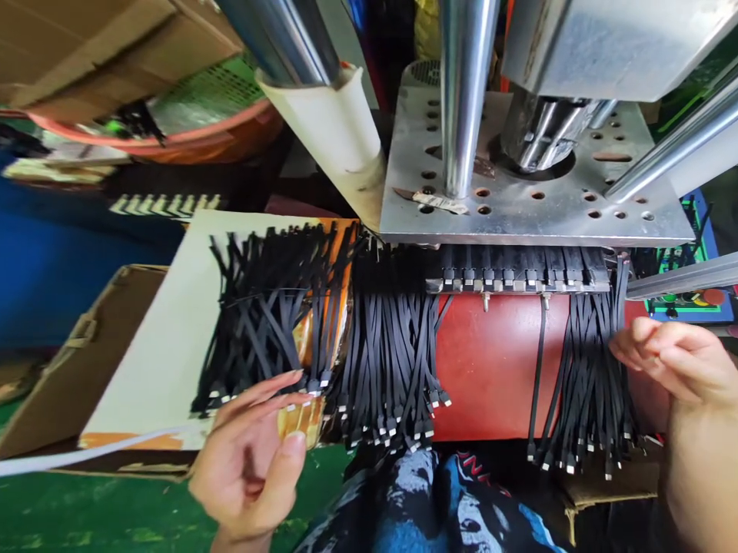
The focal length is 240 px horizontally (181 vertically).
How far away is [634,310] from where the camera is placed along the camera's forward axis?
25.4cm

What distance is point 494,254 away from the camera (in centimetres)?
24.1

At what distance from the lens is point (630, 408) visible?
0.207 meters

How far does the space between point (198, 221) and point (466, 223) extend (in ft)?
1.447

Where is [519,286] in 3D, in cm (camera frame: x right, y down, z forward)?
(15.7, 1.4, 22.4)

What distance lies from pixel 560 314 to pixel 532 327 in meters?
0.052

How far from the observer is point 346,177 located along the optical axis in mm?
266

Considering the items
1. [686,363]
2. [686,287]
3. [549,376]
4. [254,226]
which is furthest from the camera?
[254,226]

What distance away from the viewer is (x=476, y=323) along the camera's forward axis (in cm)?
31.3

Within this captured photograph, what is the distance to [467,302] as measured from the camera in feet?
1.069

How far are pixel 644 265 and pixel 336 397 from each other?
556 mm

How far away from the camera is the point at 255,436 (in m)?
0.268

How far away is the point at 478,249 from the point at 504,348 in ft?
0.619

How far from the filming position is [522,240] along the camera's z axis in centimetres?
17.0

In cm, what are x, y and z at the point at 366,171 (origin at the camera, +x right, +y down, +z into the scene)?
(0.0, -13.8, 25.7)

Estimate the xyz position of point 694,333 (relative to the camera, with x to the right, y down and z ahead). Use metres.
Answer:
(0.266, 0.066, 0.120)

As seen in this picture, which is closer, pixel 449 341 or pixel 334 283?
pixel 449 341

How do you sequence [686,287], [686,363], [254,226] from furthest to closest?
[254,226], [686,287], [686,363]

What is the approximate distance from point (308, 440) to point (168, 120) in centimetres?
64.8

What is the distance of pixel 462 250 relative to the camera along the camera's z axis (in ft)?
0.829

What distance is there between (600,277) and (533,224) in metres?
0.131

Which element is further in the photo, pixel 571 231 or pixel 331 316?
pixel 331 316

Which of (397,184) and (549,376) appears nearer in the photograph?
(397,184)
